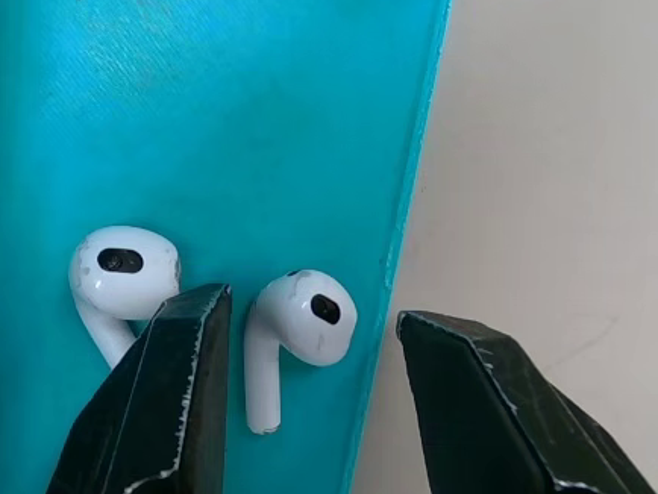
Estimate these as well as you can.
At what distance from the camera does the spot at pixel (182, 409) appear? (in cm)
6.1 cm or so.
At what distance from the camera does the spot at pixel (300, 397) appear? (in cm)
10.5 cm or so.
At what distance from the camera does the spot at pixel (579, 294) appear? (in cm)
11.7 cm or so.
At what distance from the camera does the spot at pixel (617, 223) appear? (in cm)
11.7 cm or so.
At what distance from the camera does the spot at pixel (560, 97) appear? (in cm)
11.1 cm or so.
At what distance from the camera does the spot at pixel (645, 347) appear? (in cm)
12.1 cm or so.
